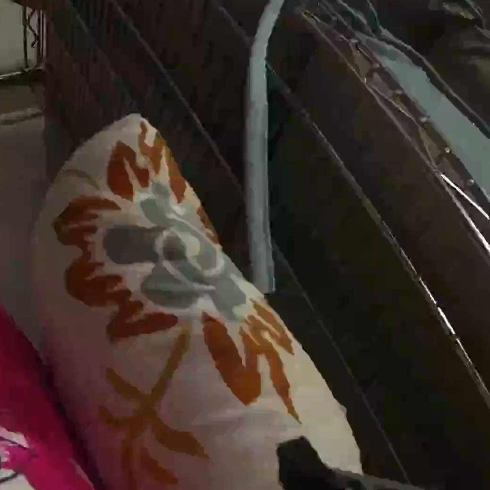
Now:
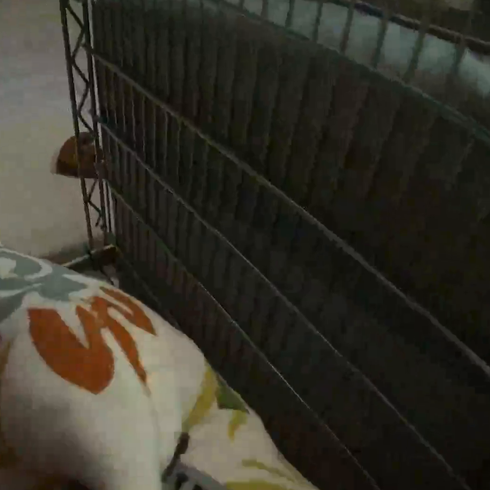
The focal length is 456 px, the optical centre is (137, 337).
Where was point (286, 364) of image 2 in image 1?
hidden
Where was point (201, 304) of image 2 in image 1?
[93, 117]
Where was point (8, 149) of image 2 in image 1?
out of view
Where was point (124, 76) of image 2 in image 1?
out of view
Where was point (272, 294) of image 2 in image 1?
[128, 104]
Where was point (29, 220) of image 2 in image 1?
out of view
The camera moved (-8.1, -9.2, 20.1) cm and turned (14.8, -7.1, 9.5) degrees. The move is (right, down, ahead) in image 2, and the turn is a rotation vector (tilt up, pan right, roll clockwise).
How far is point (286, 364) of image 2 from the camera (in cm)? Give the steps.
In image 1: hidden, so can't triangulate
Estimated depth ≈ 36.9 cm
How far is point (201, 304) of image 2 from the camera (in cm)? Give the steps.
In image 1: (93, 117)
Lens distortion: too large to triangulate
Estimated depth ≈ 46.2 cm
